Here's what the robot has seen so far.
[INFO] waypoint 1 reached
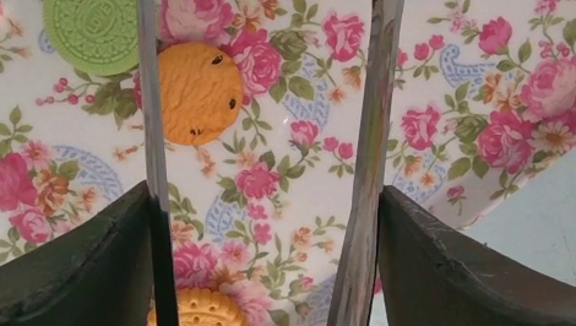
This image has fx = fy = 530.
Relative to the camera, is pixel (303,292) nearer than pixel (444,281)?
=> no
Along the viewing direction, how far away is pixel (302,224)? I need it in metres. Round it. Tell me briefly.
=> Looks like 0.24 m.
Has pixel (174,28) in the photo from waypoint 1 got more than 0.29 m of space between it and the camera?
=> no
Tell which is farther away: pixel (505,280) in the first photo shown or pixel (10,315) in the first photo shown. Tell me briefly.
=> Farther: pixel (505,280) in the first photo shown
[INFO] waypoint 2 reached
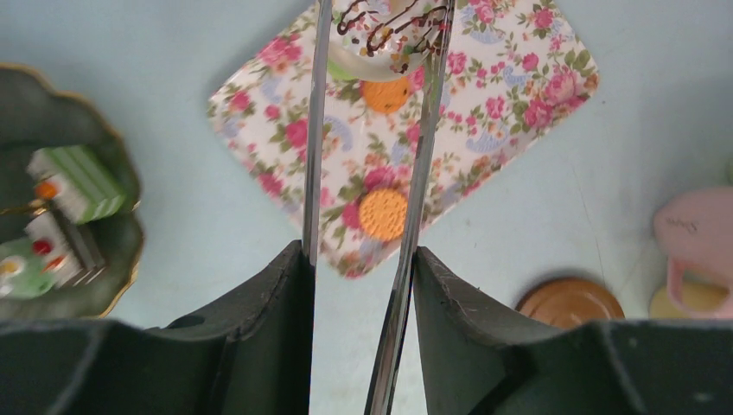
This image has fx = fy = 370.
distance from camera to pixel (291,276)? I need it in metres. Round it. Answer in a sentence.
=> It's about 0.11 m away.
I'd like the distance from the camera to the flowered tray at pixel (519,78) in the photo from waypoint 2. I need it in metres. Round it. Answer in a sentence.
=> It's roughly 0.33 m from the lens.
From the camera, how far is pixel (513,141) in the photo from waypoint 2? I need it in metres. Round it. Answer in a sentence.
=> It's roughly 0.34 m from the lens.
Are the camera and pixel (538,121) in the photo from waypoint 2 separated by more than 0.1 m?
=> yes
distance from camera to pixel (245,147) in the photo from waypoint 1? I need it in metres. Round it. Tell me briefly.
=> Maybe 0.23 m.
